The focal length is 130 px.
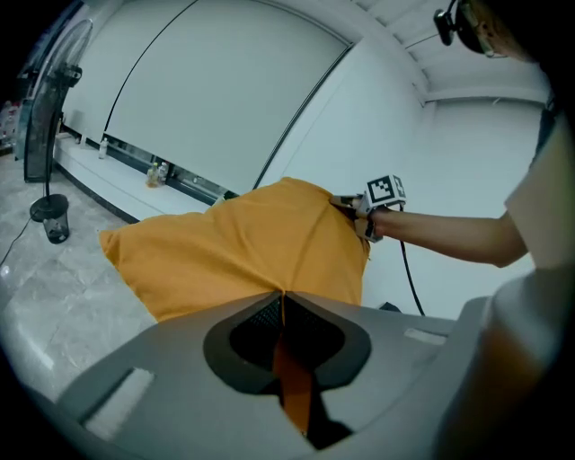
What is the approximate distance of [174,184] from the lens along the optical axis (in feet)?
3.32

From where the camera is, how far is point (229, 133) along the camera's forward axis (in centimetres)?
85.6

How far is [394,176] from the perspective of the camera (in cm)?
24.1

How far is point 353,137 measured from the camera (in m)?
0.88

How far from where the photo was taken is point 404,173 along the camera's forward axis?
994 mm

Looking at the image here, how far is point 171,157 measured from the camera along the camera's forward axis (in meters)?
0.82

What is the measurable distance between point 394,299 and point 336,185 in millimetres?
972

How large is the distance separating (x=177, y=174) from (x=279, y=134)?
1.03 meters

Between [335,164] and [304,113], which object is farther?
[335,164]

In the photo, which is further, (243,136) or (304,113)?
(243,136)

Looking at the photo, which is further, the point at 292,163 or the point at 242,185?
the point at 242,185

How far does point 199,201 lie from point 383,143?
1.72 meters

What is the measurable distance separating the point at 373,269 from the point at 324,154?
1.01 meters

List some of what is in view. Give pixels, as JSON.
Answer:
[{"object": "pillow", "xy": [234, 252]}]

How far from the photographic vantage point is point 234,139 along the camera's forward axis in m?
0.88

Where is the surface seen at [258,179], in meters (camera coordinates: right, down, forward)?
(-0.216, -0.396, 1.041)

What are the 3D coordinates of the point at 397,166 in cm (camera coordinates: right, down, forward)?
(109.3, -60.3, 103.0)

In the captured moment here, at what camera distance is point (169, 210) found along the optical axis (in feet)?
2.76
